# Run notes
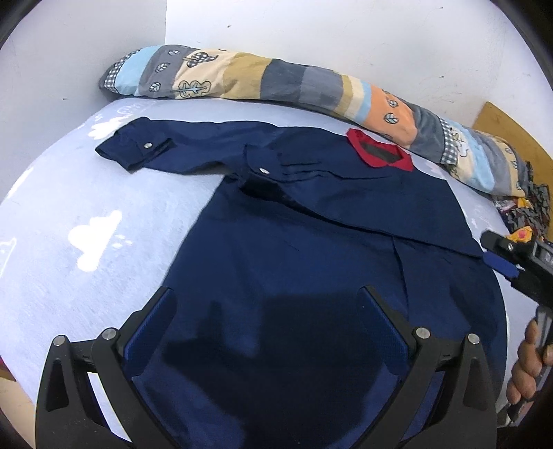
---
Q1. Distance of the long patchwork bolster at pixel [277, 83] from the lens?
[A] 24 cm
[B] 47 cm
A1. [B] 47 cm

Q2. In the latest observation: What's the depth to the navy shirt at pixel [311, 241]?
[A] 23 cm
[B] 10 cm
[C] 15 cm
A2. [A] 23 cm

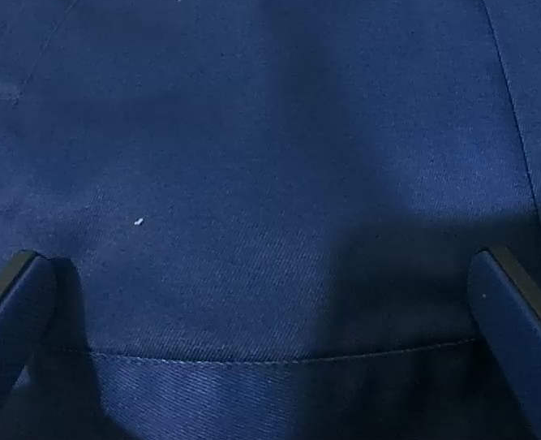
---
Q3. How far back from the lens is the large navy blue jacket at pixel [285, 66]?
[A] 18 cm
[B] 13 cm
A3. [B] 13 cm

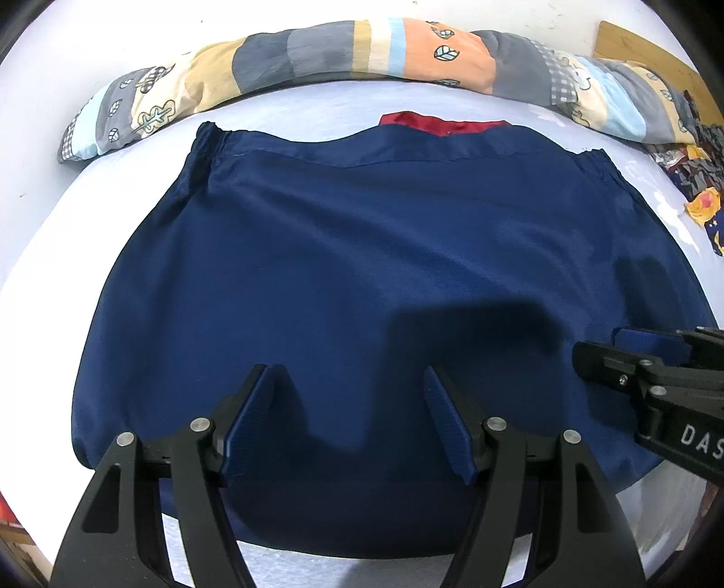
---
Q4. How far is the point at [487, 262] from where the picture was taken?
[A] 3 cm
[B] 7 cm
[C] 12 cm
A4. [C] 12 cm

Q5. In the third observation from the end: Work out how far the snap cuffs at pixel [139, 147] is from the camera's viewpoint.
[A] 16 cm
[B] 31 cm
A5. [B] 31 cm

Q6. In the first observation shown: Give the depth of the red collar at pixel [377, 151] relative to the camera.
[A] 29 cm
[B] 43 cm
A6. [B] 43 cm

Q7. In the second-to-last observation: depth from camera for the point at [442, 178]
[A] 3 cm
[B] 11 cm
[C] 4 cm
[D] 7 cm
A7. [B] 11 cm

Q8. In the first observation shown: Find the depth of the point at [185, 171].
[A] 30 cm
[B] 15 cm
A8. [A] 30 cm

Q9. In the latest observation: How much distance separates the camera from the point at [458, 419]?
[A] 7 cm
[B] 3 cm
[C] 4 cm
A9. [A] 7 cm

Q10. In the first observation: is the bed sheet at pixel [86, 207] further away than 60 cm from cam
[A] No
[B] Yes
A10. [A] No

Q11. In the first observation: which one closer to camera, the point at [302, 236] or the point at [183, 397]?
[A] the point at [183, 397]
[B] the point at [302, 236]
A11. [A] the point at [183, 397]

